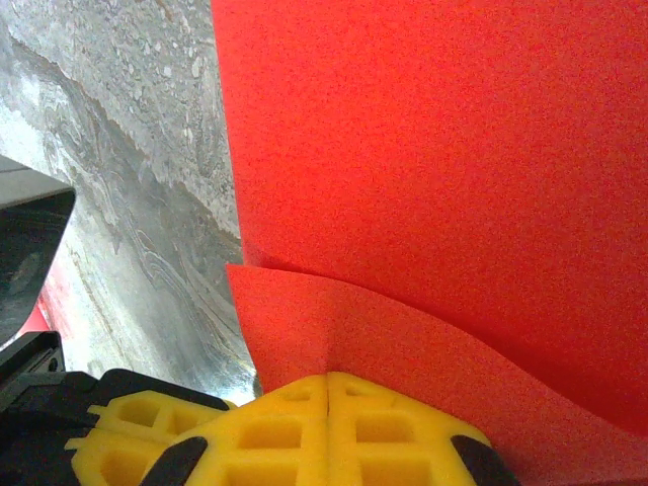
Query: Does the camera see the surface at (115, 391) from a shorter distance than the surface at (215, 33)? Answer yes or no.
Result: No.
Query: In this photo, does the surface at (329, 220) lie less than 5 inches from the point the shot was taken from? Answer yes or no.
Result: Yes.
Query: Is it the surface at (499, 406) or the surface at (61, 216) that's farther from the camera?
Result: Probably the surface at (61, 216).
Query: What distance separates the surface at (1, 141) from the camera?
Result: 12.4 inches from the camera.
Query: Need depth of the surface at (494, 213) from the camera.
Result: 2.2 inches or so.
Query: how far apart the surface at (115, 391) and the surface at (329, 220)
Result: Roughly 3.4 inches.
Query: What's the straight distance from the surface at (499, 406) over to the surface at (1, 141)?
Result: I get 15.7 inches.
